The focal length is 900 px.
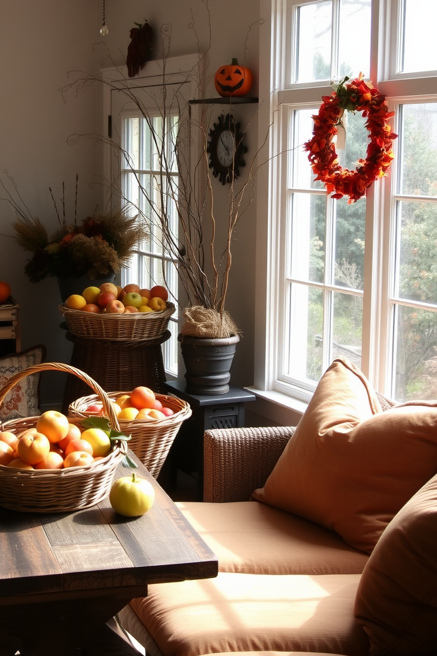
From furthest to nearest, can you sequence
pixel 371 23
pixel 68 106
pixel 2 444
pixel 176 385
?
pixel 68 106 > pixel 176 385 > pixel 371 23 > pixel 2 444

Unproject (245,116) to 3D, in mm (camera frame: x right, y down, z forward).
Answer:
(116, -921, 3889)

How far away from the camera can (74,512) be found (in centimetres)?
220

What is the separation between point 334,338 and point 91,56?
9.23 ft

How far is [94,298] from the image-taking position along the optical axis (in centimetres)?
397

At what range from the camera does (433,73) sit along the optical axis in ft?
9.59

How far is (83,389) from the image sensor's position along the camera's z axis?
407cm

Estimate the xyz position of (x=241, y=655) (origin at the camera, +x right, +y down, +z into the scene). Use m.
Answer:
(0.05, 0.72, 1.98)

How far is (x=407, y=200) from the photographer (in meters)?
3.08

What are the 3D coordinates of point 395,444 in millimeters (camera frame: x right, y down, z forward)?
(494, 323, 2512)

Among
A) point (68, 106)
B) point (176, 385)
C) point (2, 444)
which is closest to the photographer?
point (2, 444)

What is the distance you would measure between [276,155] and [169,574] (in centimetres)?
220

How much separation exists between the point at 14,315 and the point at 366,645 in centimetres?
287

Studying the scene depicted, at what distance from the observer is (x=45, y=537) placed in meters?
2.03

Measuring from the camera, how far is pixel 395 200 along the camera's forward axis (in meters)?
3.15

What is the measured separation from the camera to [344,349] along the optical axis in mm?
3490

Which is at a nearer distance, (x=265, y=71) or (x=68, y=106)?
(x=265, y=71)

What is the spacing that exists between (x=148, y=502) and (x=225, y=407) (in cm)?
151

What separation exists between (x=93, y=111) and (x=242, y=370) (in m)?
2.24

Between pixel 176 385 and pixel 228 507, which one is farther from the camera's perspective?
pixel 176 385

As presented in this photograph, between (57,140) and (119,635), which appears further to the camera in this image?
(57,140)

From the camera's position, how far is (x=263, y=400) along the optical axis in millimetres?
3807

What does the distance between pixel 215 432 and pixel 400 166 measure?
1125 millimetres
